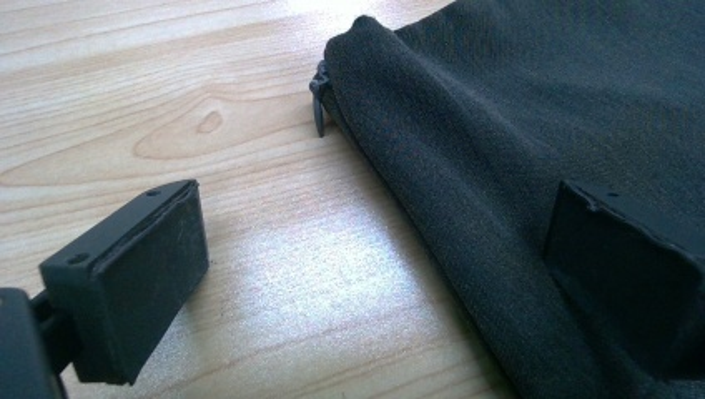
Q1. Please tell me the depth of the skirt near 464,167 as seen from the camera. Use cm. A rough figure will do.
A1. Maybe 10 centimeters.

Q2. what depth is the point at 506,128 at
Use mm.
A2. Somewhere near 96 millimeters.

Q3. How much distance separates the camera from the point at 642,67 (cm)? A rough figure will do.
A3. Estimated at 12 centimeters.

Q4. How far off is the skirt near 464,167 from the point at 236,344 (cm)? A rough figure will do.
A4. The distance is about 7 centimeters.

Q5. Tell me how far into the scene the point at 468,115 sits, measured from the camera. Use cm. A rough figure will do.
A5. Somewhere near 10 centimeters.

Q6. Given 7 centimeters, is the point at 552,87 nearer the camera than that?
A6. no

